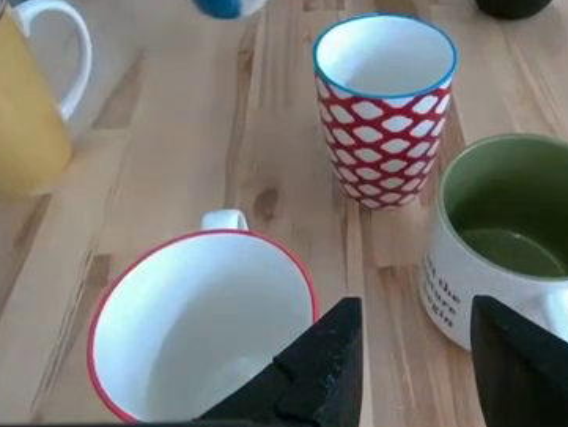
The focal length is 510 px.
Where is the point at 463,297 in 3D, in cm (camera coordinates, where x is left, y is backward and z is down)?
(-8.8, -23.9, 4.1)

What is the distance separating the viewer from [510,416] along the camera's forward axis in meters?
0.08

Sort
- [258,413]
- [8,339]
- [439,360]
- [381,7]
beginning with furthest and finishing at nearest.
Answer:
[381,7] → [8,339] → [439,360] → [258,413]

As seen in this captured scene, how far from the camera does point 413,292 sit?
309mm

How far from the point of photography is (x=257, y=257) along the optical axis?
220 millimetres

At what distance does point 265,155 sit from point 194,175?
0.180 ft

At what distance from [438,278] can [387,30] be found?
0.17 m

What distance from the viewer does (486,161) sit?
271mm

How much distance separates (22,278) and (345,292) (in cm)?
20.6

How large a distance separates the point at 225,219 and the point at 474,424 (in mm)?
166

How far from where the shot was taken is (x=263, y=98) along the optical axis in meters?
0.45

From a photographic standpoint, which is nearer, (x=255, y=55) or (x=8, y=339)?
(x=8, y=339)

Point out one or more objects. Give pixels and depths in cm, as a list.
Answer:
- red-patterned mug [384,104]: 27.0 cm
- red-rimmed mug [199,333]: 25.8 cm
- olive-lined mug [529,246]: 30.6 cm

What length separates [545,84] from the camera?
1.390 feet

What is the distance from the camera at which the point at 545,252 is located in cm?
30.0

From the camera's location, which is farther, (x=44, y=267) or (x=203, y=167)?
(x=203, y=167)

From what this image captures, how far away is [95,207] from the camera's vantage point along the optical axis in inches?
15.23

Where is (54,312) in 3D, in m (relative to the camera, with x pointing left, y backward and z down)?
(0.137, -0.333, 0.061)
